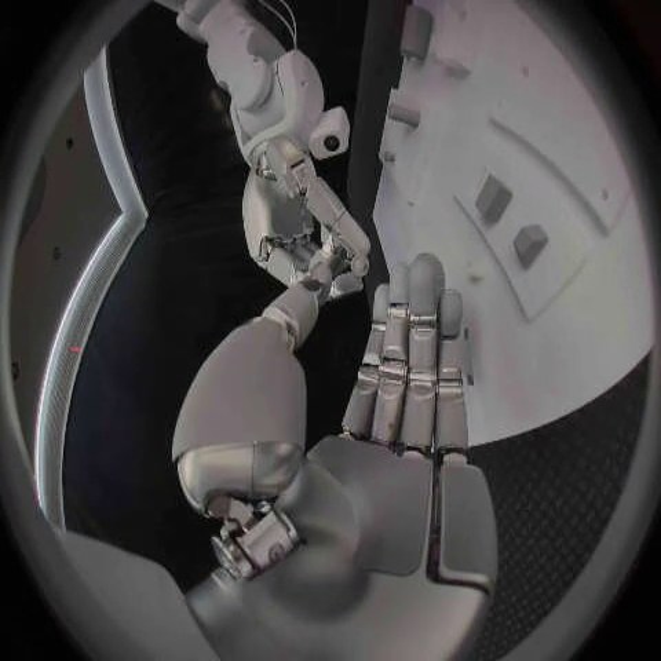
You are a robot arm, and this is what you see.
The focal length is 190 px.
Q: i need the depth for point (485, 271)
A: Roughly 4.8 in
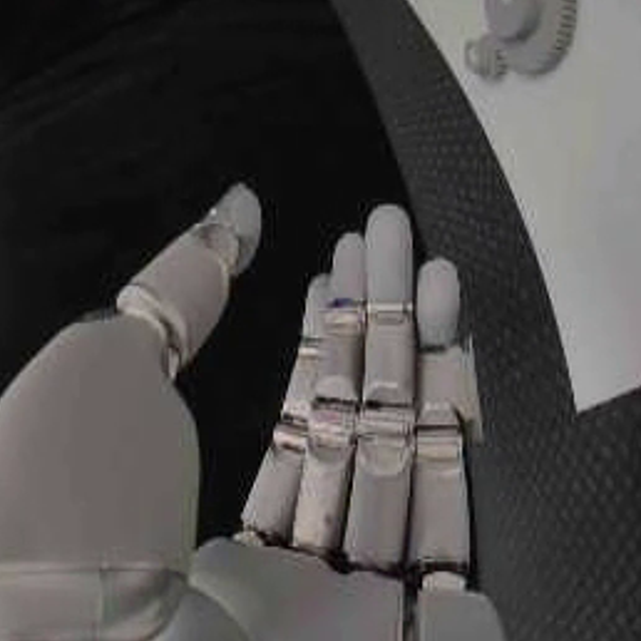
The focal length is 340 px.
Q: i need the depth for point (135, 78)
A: Roughly 35.3 in
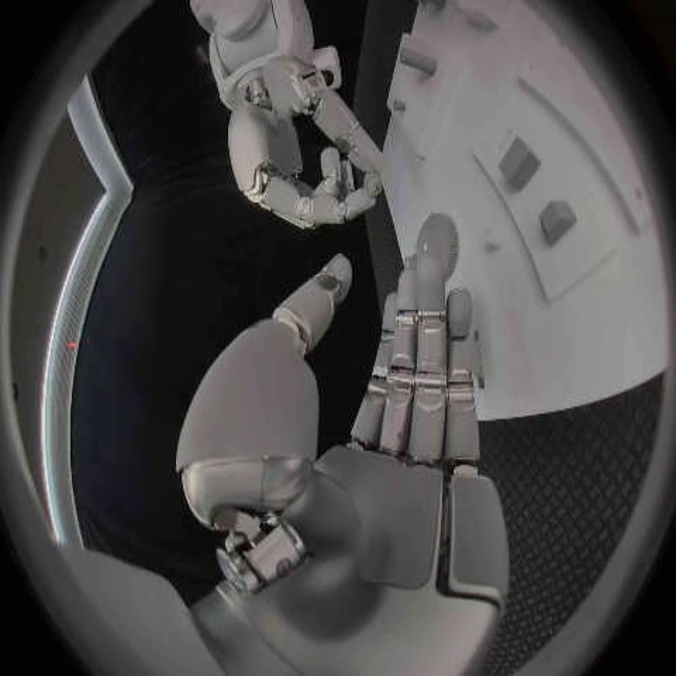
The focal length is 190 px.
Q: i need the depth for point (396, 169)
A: Roughly 9.6 in
